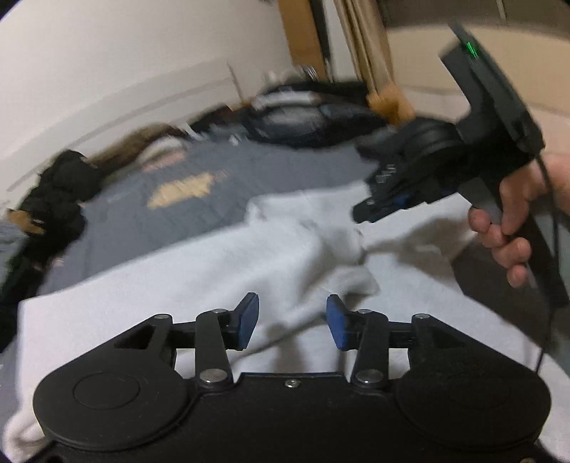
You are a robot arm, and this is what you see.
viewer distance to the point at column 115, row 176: 109.6 cm
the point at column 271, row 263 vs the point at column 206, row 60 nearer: the point at column 271, row 263
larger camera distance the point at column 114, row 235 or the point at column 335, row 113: the point at column 335, row 113
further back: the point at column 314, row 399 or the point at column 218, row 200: the point at column 218, row 200
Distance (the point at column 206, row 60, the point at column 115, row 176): 102.2 cm
